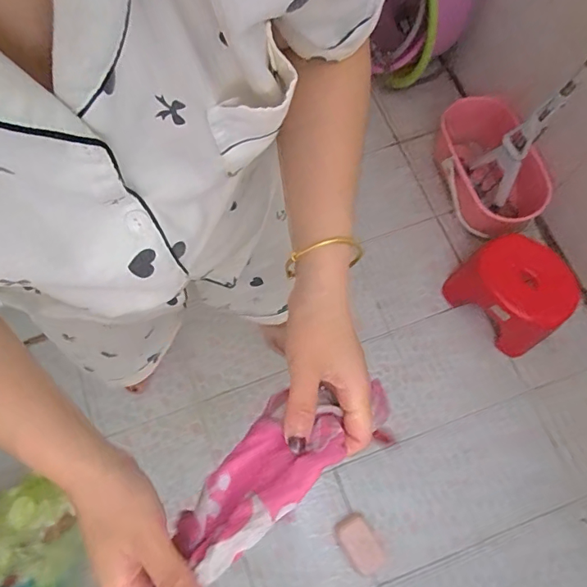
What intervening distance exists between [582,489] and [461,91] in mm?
1176

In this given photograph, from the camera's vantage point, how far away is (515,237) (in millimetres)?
1238

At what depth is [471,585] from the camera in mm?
1158

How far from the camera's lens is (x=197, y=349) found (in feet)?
4.436

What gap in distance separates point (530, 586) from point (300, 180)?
1.262m

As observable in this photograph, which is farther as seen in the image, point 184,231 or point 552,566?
point 552,566

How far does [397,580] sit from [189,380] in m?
0.740

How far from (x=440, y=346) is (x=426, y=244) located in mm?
313

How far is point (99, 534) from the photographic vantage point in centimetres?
29.9

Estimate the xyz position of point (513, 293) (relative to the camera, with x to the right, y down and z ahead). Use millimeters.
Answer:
(585, 1, 1242)

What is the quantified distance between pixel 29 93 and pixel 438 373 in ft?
4.326

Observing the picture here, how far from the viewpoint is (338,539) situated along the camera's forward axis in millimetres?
1184

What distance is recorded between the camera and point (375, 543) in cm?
116.9

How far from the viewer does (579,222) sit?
131.3 cm

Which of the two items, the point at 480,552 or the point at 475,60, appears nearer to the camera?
the point at 480,552

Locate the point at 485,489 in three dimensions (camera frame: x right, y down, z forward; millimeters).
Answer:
(504, 515, 1227)

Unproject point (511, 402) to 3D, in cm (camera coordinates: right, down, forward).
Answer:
(60.3, 30.0, 129.1)

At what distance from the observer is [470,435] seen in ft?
4.204

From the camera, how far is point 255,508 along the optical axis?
12.41 inches

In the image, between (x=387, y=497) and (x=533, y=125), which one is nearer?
(x=533, y=125)

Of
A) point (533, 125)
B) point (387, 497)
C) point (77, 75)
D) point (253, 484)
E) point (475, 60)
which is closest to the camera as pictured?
point (77, 75)

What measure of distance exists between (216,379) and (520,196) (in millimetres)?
1026

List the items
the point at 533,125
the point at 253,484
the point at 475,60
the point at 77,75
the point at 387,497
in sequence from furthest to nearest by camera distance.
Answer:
the point at 475,60 → the point at 387,497 → the point at 533,125 → the point at 253,484 → the point at 77,75
